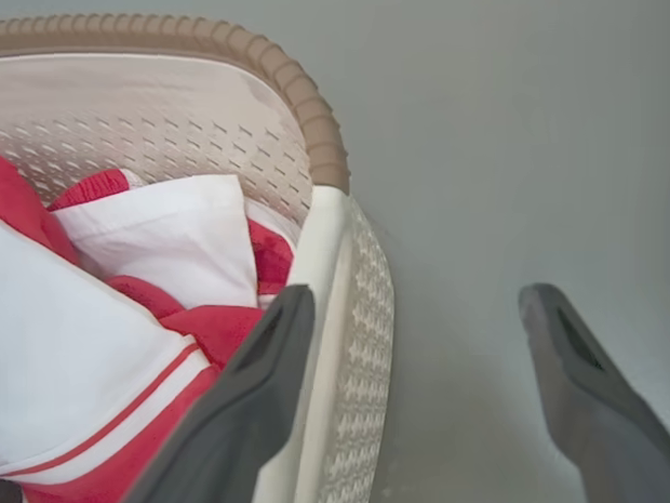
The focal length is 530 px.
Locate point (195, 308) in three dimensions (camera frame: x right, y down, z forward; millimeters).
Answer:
(-68, 28, 271)

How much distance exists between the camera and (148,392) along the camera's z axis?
254 millimetres

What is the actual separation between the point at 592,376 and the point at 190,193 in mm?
211

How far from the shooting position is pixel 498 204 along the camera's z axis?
0.284m

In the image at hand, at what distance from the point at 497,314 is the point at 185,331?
0.517 feet

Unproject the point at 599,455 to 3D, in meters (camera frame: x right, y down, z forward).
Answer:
(0.038, 0.030, 0.071)

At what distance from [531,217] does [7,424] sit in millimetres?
278

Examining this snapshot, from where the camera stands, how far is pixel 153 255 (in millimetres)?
274

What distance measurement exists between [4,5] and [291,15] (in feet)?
0.850

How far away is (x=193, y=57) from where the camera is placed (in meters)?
0.201

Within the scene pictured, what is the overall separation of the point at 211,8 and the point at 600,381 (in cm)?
38.2

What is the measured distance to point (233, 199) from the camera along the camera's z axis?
25.4 centimetres

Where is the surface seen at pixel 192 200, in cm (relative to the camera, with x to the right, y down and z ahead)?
(-6.4, -2.4, 25.5)

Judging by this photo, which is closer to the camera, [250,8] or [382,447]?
[382,447]

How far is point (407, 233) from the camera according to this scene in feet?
0.972

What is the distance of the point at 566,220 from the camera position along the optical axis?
0.270 m

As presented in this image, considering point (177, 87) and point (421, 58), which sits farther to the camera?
point (421, 58)

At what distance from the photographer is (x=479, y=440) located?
0.260 m

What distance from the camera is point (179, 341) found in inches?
10.15

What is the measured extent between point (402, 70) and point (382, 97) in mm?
21

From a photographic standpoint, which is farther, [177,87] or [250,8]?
[250,8]
